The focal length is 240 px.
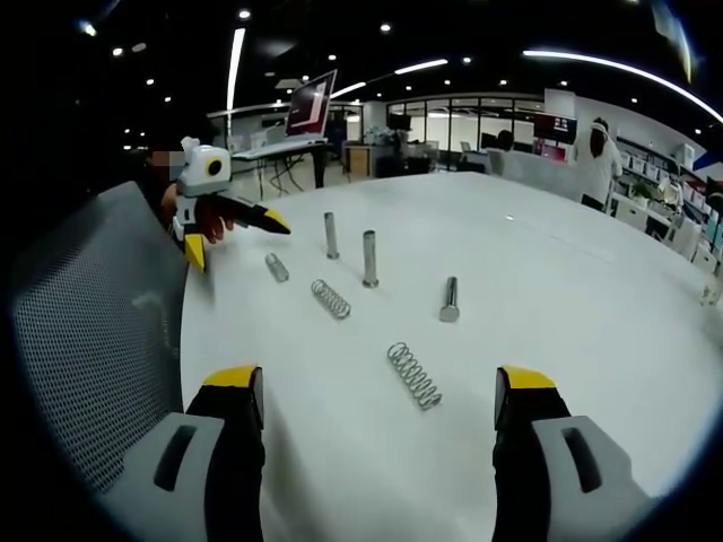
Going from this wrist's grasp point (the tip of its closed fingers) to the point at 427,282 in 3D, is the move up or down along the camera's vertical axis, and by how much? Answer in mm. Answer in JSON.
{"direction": "up", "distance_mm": 46}

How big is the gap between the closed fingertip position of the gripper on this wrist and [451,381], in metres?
0.06

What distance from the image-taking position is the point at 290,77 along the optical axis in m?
3.96

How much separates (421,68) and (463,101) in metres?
1.43

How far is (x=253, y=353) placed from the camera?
6.71 inches

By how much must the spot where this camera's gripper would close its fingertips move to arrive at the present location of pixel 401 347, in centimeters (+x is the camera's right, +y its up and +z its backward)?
(2.0, 0.0, -5.3)

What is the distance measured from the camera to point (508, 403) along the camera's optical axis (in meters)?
0.07

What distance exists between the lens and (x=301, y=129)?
0.74 metres

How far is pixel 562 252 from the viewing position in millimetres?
317

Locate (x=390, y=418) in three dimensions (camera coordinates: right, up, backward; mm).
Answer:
(12, -92, -126)

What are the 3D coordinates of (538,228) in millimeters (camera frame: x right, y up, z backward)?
(354, 83, -409)

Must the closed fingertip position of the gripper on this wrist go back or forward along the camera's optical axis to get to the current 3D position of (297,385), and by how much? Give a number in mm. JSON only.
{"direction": "forward", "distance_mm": 22}

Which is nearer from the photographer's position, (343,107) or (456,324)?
(456,324)

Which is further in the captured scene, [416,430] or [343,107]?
[343,107]

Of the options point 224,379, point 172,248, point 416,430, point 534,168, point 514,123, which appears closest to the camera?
point 224,379

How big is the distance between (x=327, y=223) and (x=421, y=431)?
0.792ft

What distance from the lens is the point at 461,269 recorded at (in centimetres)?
27.7

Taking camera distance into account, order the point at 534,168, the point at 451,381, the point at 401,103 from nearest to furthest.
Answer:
1. the point at 451,381
2. the point at 534,168
3. the point at 401,103

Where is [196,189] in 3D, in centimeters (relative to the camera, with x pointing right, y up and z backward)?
(-23.7, 10.8, -25.0)

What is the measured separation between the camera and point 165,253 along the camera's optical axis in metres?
0.27

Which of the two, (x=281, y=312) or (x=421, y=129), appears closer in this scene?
(x=281, y=312)

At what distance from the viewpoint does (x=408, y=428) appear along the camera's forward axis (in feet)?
0.39

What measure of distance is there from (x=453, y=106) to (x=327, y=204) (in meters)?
5.93

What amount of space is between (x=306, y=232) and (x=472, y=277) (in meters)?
0.28

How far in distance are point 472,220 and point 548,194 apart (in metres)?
0.70

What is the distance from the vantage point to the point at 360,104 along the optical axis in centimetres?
537.2

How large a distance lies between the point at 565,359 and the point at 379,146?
526.3 centimetres
